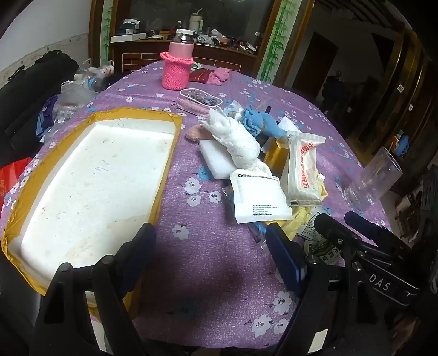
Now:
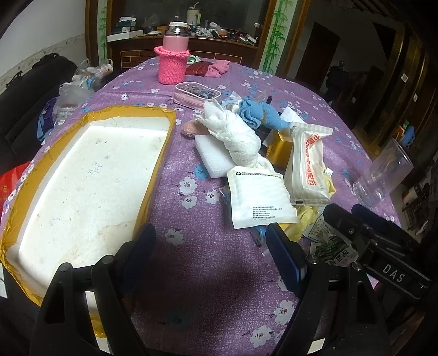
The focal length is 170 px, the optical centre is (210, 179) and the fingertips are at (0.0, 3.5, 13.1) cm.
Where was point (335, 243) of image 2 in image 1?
[327, 240]
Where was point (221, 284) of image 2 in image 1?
[224, 275]
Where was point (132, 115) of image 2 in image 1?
[139, 117]
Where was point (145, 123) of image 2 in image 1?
[151, 126]
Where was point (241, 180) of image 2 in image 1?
[242, 181]
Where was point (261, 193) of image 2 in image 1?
[260, 193]
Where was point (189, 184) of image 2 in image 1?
[194, 184]
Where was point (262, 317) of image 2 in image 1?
[262, 307]
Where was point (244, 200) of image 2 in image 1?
[245, 199]
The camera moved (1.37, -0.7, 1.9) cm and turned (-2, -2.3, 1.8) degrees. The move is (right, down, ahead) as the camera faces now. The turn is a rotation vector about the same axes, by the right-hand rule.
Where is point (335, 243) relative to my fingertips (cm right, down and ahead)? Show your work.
Match in image 1: (327, 240)
Lens distortion: too large to triangulate
Depth ≈ 15.3 cm
Right of the camera ≈ 15.1 cm
Down from the camera ≈ 7.7 cm
Offset = (right, down, depth) − fingertips = (15.1, 7.7, 15.3) − (0.0, 3.5, 13.1) = (15.1, 4.2, 2.2) cm
Between the fingers? no
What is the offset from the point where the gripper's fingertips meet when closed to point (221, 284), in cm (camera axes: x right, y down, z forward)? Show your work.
Match in image 1: (224, 275)
Lens distortion: too large to triangulate
Depth ≈ 14.3 cm
Right of the camera ≈ 1.1 cm
Down from the camera ≈ 10.2 cm
Offset = (right, down, depth) − fingertips = (1.1, 10.2, 14.3) − (0.0, 3.5, 13.1) = (1.1, 6.7, 1.2) cm
Between the fingers? no
